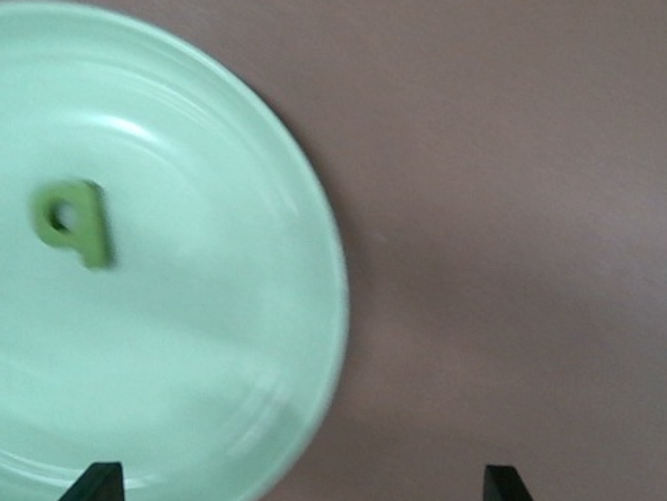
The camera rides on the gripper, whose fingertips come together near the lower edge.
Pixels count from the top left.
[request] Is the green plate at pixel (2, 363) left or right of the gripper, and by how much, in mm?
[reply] My estimate is 122 mm left.
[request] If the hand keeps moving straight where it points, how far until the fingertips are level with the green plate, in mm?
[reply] It's 74 mm.
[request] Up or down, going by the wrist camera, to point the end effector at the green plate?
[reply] Looks like up.
